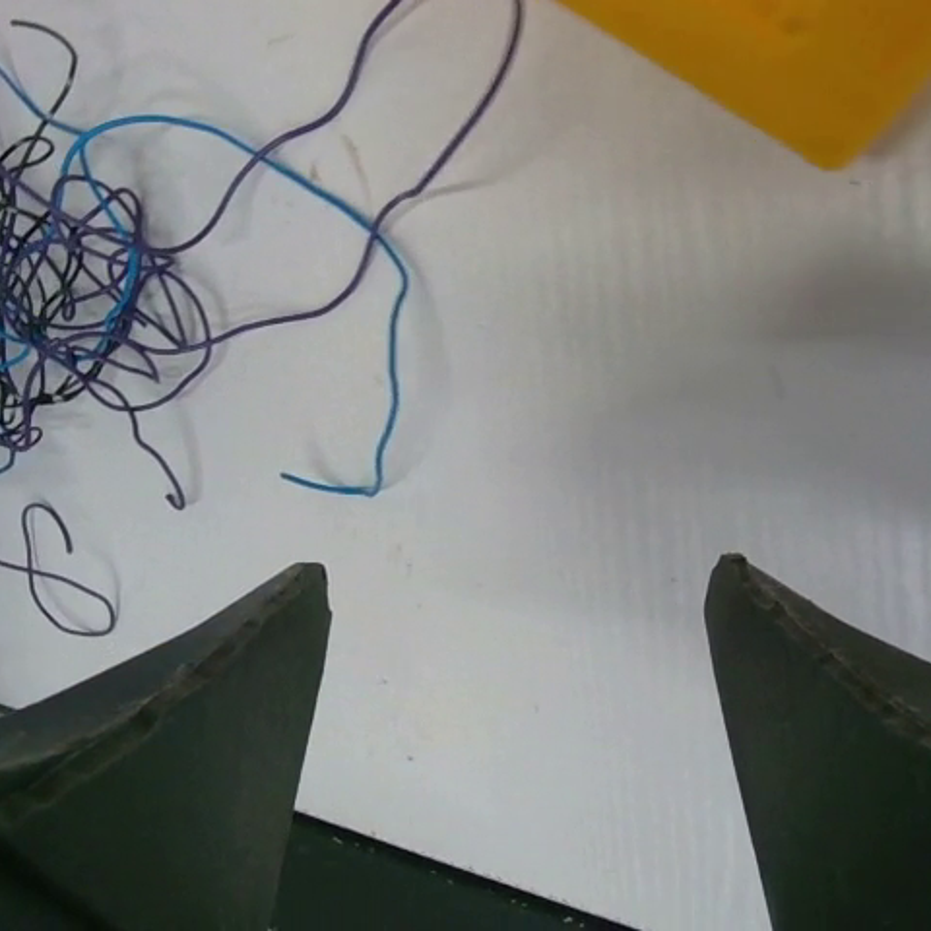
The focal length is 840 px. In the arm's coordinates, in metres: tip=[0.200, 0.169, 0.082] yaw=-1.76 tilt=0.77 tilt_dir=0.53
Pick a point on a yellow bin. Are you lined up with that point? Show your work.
Yellow bin: pixel (817, 66)
Going straight down, the gripper lands at: (663, 461)
Offset right in the picture ~ 0.039 m
Offset up in the picture ~ 0.082 m
Picture right, in the arm's axes = (cos(yaw), sin(yaw)) = (cos(-1.76), sin(-1.76)) = (-0.188, -0.982)
Picture up, in the arm's axes = (-sin(yaw), cos(yaw)) = (0.982, -0.188)
Move = offset right * picture right + offset up * picture up = 0.039 * (-0.188, -0.982) + 0.082 * (0.982, -0.188) = (0.073, -0.054) m
Goal = tip + move = (0.200, 0.169) + (0.073, -0.054) = (0.273, 0.115) m
Distance to move = sqrt(0.073**2 + (-0.054)**2) = 0.091 m
Lined up (within 0.02 m)? 0.091 >= 0.02, so no
